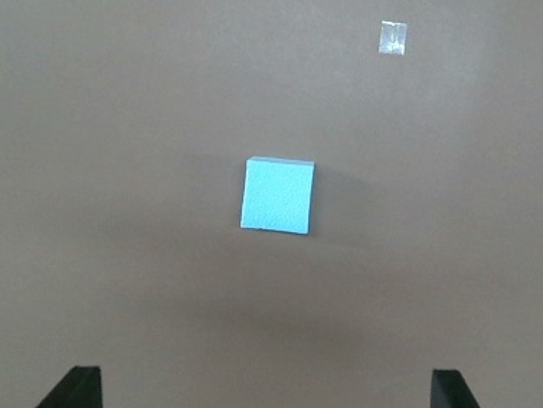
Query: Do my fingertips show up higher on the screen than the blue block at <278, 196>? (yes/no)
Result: no
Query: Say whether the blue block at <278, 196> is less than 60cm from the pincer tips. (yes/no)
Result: yes
